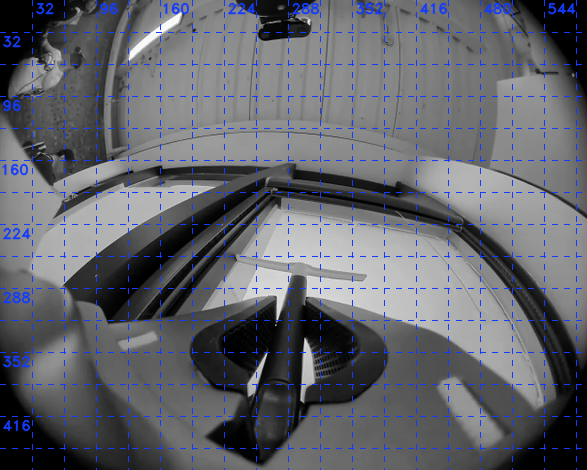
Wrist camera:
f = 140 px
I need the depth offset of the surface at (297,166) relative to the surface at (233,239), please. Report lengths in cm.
81.7 cm
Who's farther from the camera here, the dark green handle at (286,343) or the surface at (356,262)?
The surface at (356,262)
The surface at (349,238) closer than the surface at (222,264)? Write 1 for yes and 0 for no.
0
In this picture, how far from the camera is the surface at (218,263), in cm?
20.0 cm
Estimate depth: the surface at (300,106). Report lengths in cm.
101.9 cm
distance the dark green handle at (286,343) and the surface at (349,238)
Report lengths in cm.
34.2 cm
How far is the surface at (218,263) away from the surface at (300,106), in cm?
147.0 cm
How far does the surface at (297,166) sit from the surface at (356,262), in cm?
97.8 cm
